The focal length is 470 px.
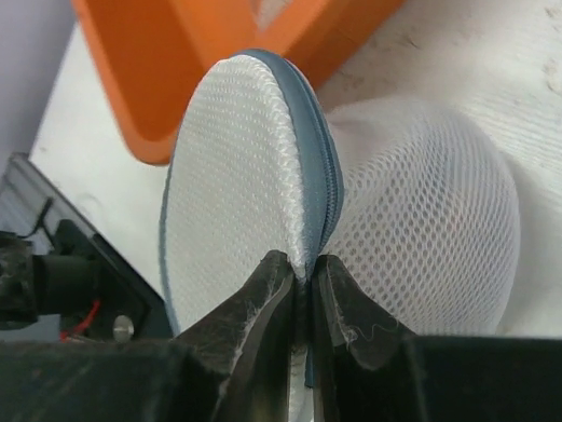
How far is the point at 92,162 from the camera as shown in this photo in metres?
0.581

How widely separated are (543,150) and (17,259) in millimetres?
444

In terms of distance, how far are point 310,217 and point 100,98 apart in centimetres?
52.6

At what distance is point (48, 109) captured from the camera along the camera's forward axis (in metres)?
0.667

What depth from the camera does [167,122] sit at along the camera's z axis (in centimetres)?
36.9

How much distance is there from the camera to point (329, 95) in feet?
1.216

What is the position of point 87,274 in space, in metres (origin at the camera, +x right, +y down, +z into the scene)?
(-0.206, 0.068, 0.515)

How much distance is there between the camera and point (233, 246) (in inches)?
7.61

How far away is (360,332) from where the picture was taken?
0.082m

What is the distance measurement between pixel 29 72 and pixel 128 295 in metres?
0.390

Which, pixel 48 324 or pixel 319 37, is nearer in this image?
pixel 319 37

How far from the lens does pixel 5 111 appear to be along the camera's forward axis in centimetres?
68.2

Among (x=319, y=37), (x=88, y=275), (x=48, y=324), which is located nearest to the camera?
(x=319, y=37)

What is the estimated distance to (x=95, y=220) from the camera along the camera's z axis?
1.848 ft

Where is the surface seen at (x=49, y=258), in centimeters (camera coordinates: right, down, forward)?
(-23.7, 4.8, 49.4)

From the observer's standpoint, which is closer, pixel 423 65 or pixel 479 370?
pixel 479 370

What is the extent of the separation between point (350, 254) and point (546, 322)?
17.7 cm

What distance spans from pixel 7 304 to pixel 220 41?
307mm

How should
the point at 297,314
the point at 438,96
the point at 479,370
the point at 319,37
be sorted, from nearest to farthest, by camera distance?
1. the point at 479,370
2. the point at 297,314
3. the point at 319,37
4. the point at 438,96

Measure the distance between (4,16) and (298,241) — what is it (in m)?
0.670

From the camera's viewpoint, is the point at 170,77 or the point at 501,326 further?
the point at 170,77

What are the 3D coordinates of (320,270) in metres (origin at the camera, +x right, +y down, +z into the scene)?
(0.011, 0.015, 0.122)

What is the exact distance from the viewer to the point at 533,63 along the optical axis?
27.7 centimetres
